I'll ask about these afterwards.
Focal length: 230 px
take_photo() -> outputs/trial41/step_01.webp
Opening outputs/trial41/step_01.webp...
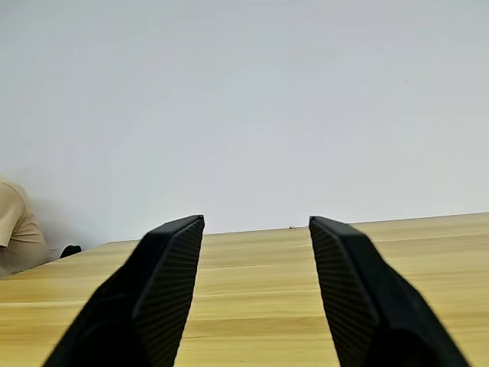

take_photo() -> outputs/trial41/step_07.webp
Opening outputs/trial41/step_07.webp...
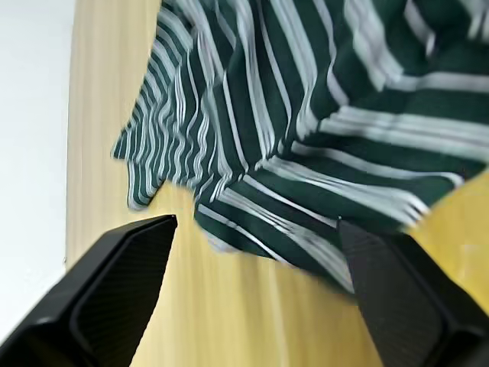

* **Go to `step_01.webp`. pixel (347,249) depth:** 7 centimeters.
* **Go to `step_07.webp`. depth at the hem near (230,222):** 17 centimeters.
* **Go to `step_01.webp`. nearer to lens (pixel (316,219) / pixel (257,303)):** Pixel (316,219).
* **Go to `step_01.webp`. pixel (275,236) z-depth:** 66 centimeters.
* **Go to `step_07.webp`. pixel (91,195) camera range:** 46 centimeters.
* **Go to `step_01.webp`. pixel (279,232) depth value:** 69 centimeters.
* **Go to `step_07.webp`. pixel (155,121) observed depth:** 28 centimeters.
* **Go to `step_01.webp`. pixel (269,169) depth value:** 73 centimeters.
